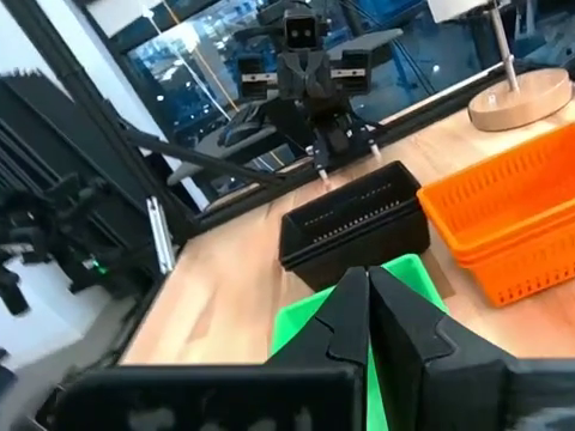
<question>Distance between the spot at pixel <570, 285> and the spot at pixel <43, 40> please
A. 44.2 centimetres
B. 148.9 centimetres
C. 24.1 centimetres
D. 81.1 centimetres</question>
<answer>D</answer>
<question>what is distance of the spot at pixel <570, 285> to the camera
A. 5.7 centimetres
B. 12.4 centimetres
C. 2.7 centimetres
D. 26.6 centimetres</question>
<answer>D</answer>
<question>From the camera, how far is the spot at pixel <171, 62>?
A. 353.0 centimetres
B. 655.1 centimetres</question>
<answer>A</answer>
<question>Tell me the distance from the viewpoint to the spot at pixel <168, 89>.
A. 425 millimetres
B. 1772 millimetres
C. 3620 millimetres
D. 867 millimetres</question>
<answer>C</answer>
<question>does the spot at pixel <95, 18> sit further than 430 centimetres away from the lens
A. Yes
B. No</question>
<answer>B</answer>
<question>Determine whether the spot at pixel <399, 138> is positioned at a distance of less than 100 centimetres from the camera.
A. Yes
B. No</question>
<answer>A</answer>
